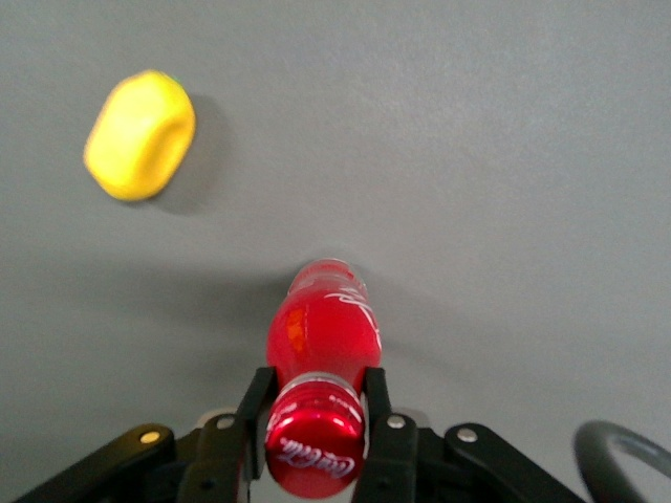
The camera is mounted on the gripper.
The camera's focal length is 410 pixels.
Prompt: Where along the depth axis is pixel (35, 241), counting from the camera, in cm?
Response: 28.2 cm

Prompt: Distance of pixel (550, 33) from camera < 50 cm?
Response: yes

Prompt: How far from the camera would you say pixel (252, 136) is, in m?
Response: 0.276 m

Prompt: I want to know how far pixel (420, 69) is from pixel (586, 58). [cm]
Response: 11.7 cm

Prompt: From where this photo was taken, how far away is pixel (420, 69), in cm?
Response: 27.4 cm

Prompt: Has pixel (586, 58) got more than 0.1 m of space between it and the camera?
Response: yes

